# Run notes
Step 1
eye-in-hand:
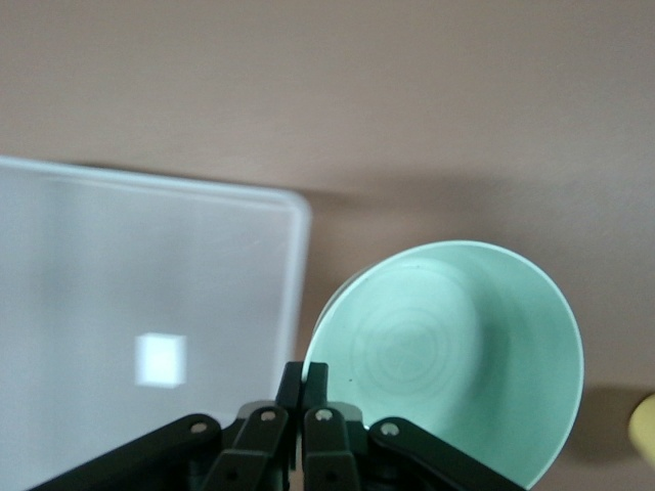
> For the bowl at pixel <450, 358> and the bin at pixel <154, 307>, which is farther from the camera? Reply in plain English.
Looks like the bin.
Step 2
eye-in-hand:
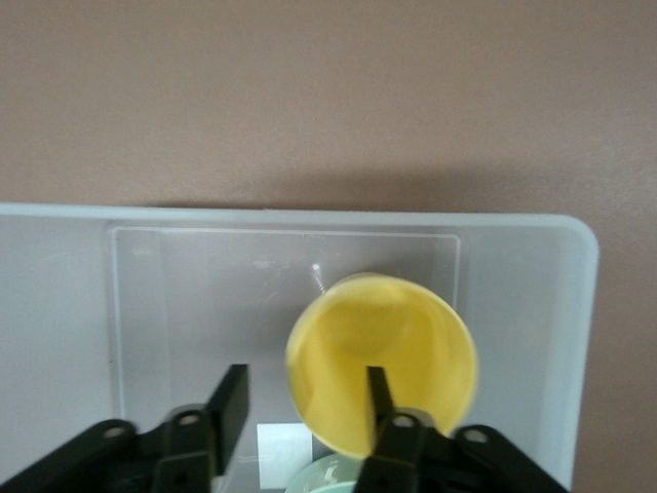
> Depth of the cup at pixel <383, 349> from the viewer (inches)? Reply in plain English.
Close to 8.8 inches.
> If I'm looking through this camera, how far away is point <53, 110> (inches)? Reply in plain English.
It's roughly 9.0 inches from the lens.
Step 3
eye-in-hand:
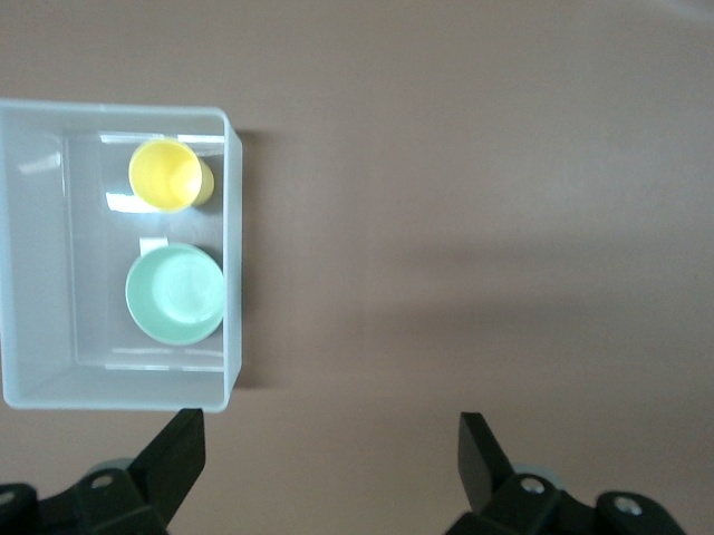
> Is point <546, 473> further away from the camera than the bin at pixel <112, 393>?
Yes.
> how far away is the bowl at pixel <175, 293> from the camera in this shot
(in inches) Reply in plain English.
Looks like 21.7 inches.
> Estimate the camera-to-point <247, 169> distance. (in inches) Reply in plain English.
Somewhere near 21.3 inches.
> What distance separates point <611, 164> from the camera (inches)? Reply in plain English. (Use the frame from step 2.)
Its depth is about 9.2 inches.
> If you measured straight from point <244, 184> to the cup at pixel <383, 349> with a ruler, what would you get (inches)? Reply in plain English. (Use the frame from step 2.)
About 4.9 inches, straight-line.
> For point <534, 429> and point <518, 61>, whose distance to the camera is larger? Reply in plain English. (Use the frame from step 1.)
Point <518, 61> is deeper.
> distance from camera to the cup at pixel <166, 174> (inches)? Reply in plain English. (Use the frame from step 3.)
20.3 inches or so.
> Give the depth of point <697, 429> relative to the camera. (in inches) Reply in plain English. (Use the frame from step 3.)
About 23.6 inches from the camera.
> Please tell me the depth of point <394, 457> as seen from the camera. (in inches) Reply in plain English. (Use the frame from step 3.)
23.1 inches or so.
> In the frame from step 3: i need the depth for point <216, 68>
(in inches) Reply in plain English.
I'd estimate 20.7 inches.
